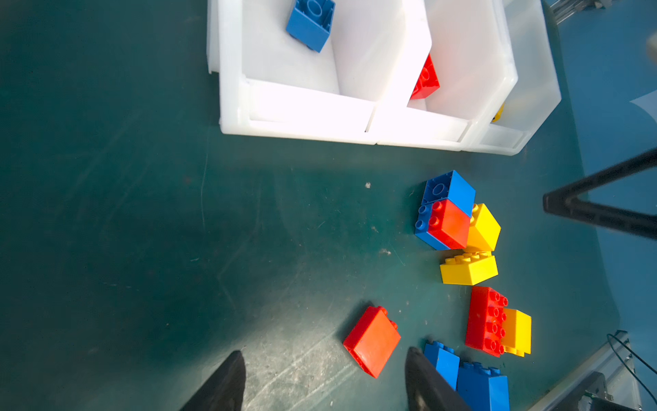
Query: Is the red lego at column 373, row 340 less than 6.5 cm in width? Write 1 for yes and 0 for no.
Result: 1
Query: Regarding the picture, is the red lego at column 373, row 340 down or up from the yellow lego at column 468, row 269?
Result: down
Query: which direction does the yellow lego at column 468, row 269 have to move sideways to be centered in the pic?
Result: left
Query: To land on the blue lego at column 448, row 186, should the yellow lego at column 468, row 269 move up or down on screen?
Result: up
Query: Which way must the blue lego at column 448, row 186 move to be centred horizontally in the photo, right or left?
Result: left
